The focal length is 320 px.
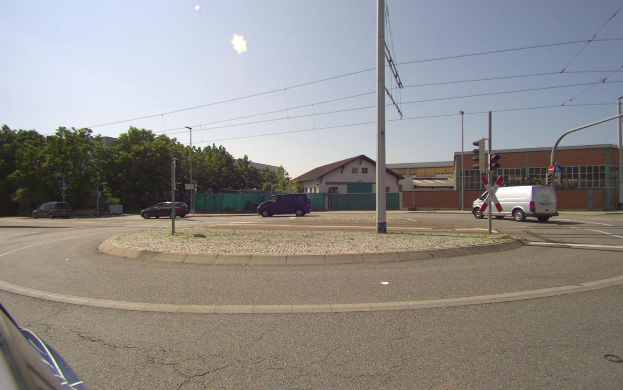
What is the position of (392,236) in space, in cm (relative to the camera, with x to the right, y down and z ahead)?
(268, 129, 1015)

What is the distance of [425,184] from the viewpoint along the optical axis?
183 feet

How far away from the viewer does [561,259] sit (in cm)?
654

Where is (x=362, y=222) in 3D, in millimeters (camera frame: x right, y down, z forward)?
(3367, 1637, 19382)

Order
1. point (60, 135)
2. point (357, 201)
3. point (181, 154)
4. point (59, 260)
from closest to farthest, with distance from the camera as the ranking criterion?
point (59, 260) < point (357, 201) < point (60, 135) < point (181, 154)

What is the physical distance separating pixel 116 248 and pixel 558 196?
795 inches

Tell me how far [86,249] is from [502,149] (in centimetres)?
3415

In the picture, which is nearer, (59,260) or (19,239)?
(59,260)

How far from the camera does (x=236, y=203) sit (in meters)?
34.8

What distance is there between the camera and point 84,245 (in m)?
10.4

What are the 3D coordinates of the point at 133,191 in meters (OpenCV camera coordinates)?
(-24.43, -0.27, 45.77)

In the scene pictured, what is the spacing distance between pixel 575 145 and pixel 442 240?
2970 cm

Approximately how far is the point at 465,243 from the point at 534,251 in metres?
1.58

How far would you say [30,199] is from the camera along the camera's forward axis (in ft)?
140

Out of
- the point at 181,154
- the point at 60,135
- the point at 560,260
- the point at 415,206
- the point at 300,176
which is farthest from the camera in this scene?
the point at 300,176

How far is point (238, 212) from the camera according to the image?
34428 mm

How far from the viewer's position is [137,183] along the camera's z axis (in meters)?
44.0

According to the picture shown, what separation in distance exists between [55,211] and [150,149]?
44.5 ft

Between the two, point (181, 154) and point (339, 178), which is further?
point (181, 154)

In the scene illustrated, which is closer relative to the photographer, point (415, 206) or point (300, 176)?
point (415, 206)

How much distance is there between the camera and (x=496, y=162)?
104 ft

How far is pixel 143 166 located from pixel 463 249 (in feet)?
145

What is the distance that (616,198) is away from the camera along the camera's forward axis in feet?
94.6
